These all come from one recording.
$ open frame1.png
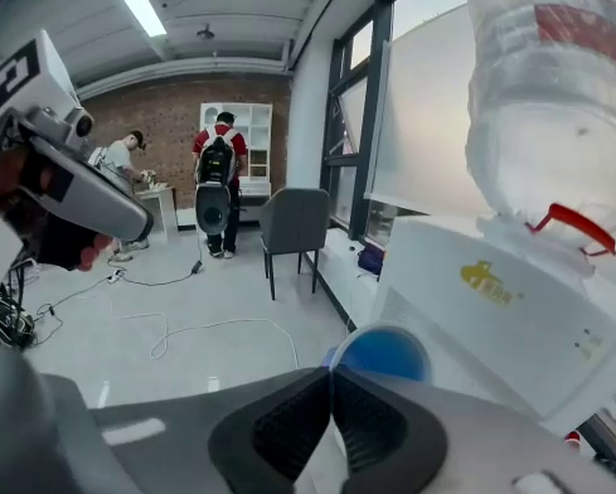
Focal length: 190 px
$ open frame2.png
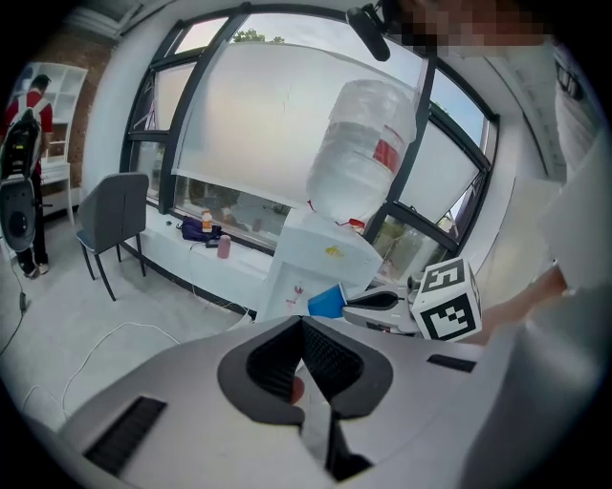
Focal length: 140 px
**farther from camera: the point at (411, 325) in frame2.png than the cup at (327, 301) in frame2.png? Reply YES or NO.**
NO.

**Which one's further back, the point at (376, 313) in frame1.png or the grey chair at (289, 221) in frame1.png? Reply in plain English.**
Given the point at (376, 313) in frame1.png and the grey chair at (289, 221) in frame1.png, the farther one from the lens is the grey chair at (289, 221) in frame1.png.

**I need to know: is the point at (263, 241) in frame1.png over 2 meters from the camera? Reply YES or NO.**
NO.

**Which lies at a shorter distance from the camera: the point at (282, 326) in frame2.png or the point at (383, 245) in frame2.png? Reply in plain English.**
Between the point at (282, 326) in frame2.png and the point at (383, 245) in frame2.png, the one that comes first in depth is the point at (282, 326) in frame2.png.

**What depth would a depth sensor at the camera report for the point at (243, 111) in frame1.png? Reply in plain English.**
The distance from the camera to the point at (243, 111) in frame1.png is 2.45 meters.

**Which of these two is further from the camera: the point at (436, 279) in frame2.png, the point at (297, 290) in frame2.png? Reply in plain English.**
Between the point at (436, 279) in frame2.png and the point at (297, 290) in frame2.png, the object deeper in the scene is the point at (297, 290) in frame2.png.

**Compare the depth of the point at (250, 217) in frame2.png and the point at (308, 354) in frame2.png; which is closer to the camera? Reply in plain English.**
Looking at the point at (250, 217) in frame2.png and the point at (308, 354) in frame2.png, the camera sits closer to the point at (308, 354) in frame2.png.

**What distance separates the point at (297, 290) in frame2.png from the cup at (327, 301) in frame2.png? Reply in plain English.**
The distance of the point at (297, 290) in frame2.png from the cup at (327, 301) in frame2.png is about 0.16 meters.

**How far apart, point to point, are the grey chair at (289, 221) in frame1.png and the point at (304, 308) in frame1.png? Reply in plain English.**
Straight-line distance, the grey chair at (289, 221) in frame1.png to the point at (304, 308) in frame1.png: 0.62 meters.

